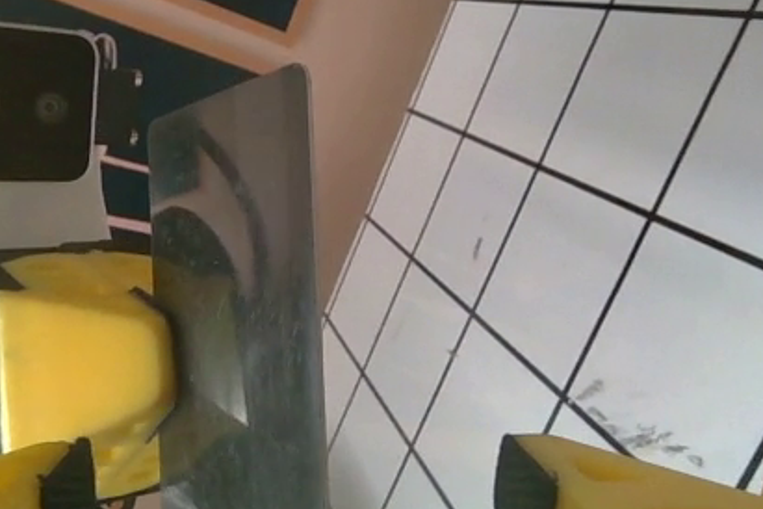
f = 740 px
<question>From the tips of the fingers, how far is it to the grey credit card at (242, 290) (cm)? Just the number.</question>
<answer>2.8</answer>
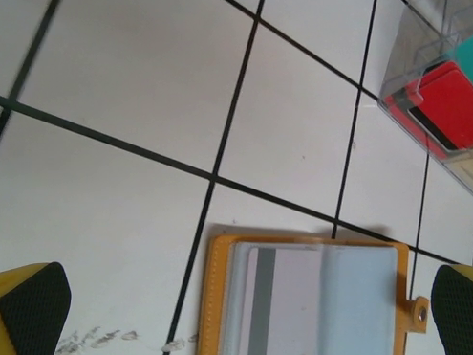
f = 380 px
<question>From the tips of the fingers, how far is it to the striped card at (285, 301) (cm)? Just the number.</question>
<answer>12.9</answer>
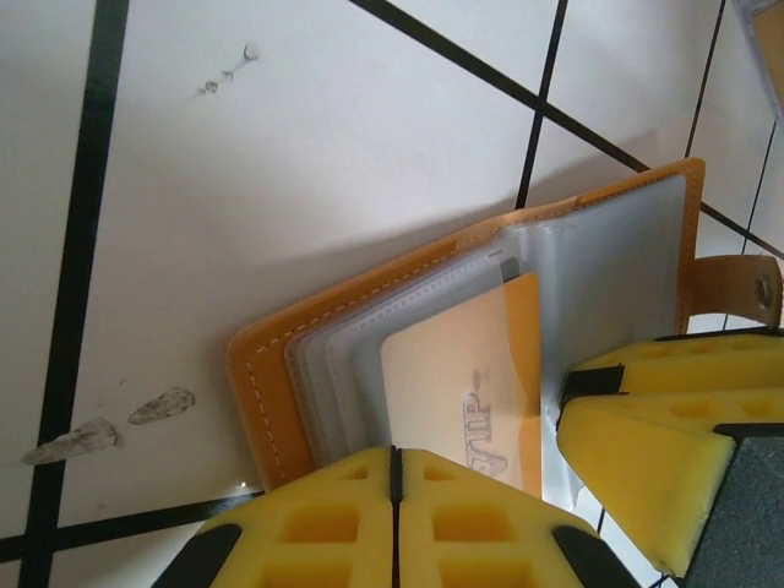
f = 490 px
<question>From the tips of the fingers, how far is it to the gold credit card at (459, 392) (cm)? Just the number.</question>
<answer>2.7</answer>
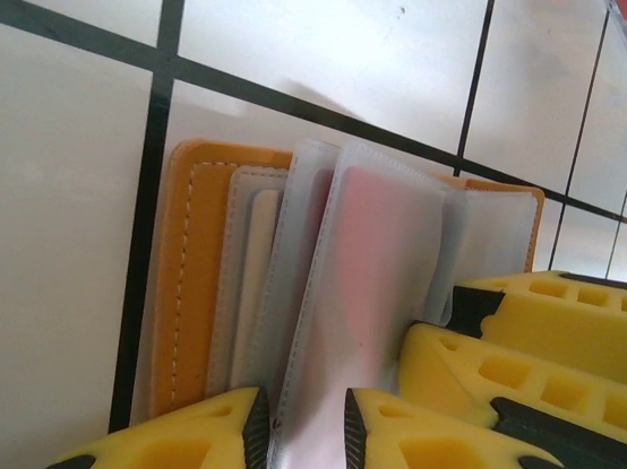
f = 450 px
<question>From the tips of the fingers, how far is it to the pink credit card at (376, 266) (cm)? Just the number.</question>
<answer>3.6</answer>
